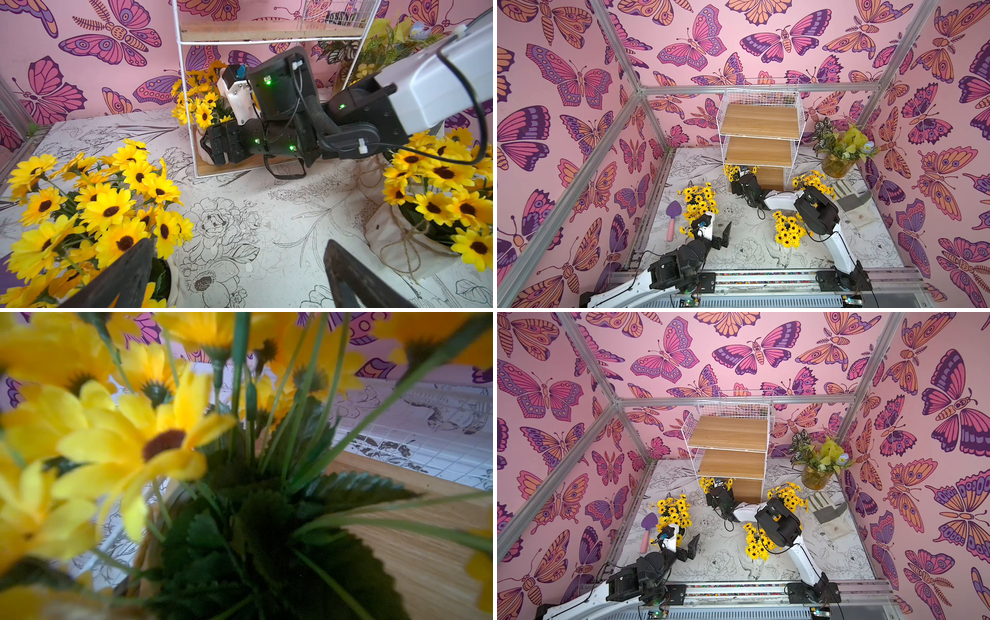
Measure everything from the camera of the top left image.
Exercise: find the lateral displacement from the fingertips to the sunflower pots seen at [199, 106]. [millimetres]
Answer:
Left 72 mm.
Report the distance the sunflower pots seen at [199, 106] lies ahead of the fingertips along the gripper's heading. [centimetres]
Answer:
25.9 cm.
